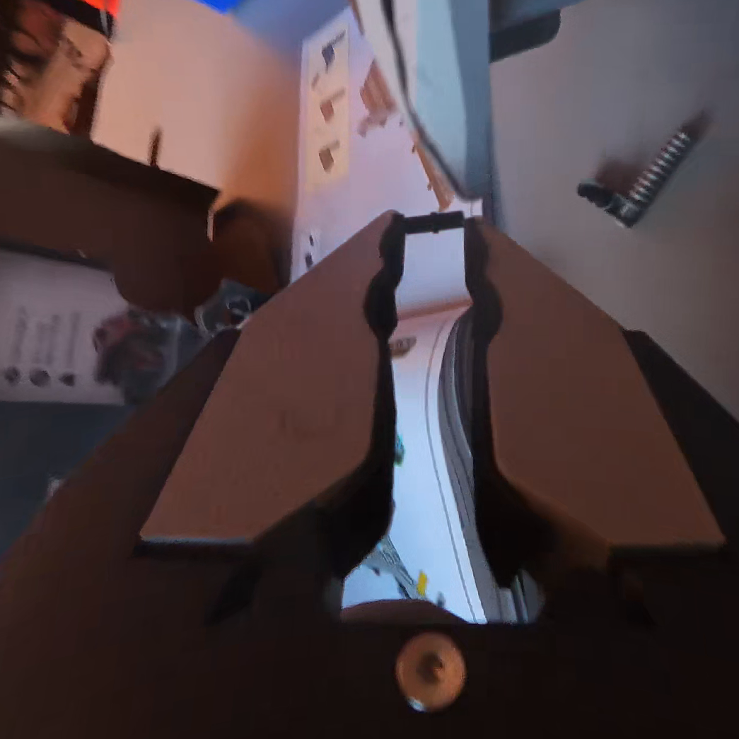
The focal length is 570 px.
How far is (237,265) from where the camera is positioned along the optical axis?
0.331m

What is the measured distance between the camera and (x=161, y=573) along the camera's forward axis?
0.226 ft

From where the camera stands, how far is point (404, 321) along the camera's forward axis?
220mm

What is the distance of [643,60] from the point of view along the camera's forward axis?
0.171 metres

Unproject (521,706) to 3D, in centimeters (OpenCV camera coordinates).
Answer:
(1.3, 2.7, 5.2)

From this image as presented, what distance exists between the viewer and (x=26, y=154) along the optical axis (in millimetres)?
293

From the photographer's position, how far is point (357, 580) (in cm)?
24.4

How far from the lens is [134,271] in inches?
10.84

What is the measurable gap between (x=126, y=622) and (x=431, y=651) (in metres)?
0.031

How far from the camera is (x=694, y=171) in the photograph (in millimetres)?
158

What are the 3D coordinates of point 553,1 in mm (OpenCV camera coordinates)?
(47, -94, 125)

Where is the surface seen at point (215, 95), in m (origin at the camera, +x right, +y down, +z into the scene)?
(-0.112, -0.208, 0.411)

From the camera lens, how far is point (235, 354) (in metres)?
0.094
